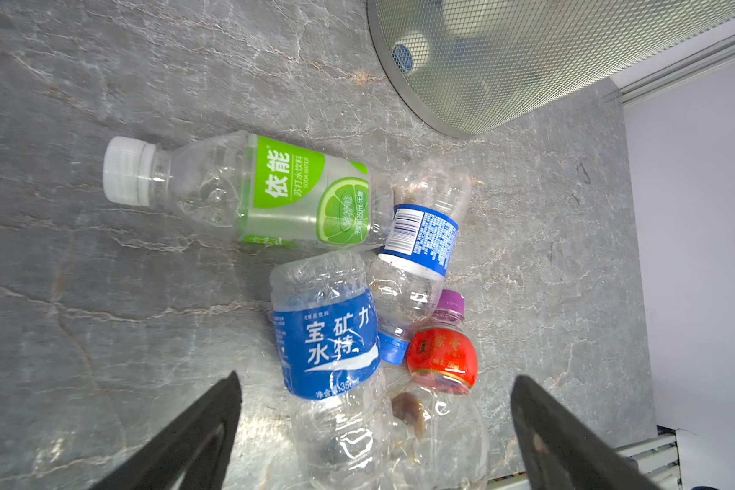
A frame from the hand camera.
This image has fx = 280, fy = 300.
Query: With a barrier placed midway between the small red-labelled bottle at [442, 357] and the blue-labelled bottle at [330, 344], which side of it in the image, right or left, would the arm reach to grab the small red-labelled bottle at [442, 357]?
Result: right
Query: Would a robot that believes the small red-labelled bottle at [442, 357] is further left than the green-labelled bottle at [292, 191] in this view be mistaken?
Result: yes
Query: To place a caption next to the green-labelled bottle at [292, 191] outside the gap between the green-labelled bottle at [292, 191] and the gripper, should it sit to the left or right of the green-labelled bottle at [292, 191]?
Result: left
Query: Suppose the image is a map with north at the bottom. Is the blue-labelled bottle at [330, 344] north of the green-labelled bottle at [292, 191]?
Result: yes
